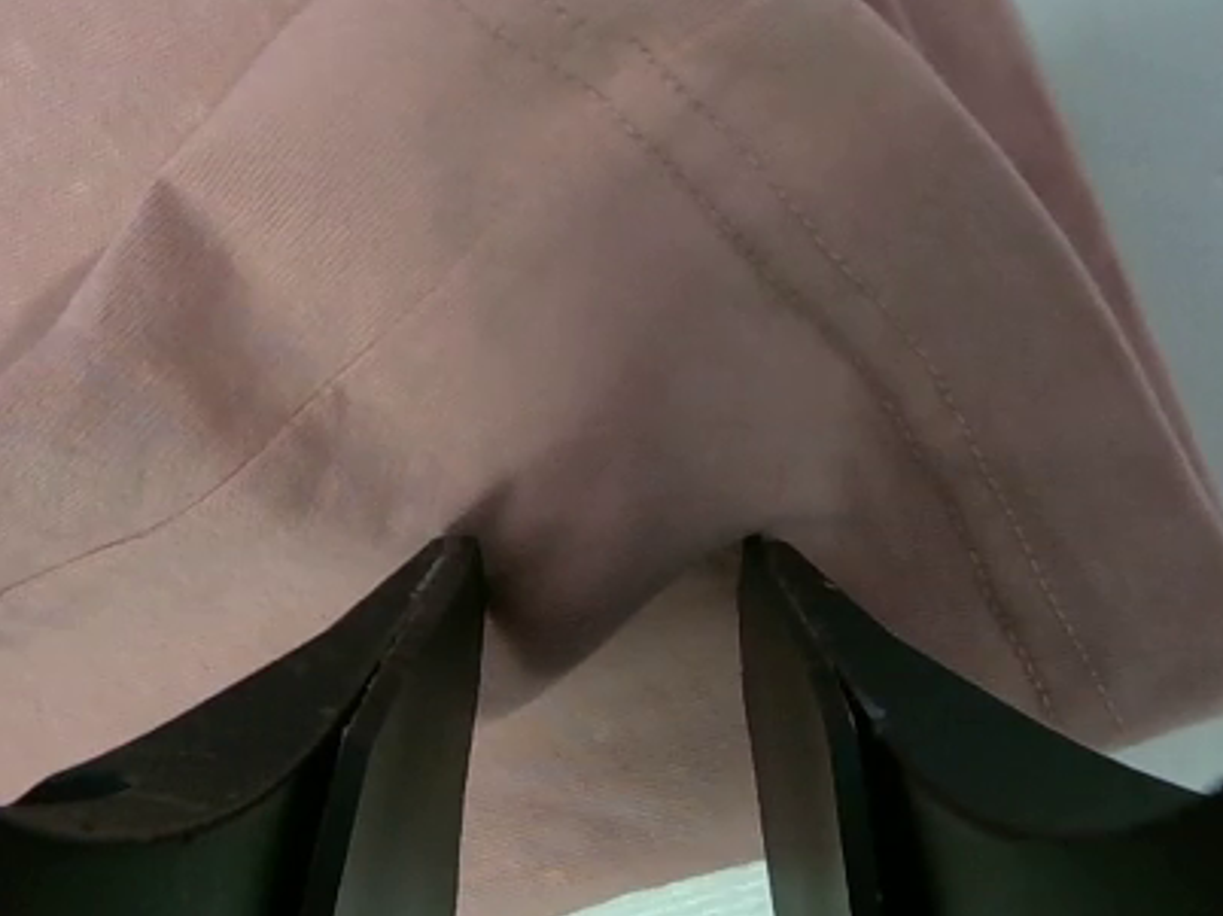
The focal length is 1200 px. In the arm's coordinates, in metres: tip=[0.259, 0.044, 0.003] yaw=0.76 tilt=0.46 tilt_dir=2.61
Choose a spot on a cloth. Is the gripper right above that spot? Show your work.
Cloth: pixel (263, 132)
Where the gripper would land: (607, 567)
Error right in the image ~ -0.037 m
Error up in the image ~ 0.054 m
Image right, in the arm's axes = (cos(yaw), sin(yaw)) = (cos(0.76), sin(0.76)) = (0.725, 0.689)
Image up, in the arm's axes = (-sin(yaw), cos(yaw)) = (-0.689, 0.725)
Move = error right * image right + error up * image up = -0.037 * (0.725, 0.689) + 0.054 * (-0.689, 0.725) = (-0.064, 0.014) m
Goal = tip + move = (0.259, 0.044) + (-0.064, 0.014) = (0.195, 0.058) m
Distance to move = sqrt((-0.064)**2 + 0.014**2) = 0.066 m
Lined up (within 0.02 m)? 0.066 >= 0.02, so no
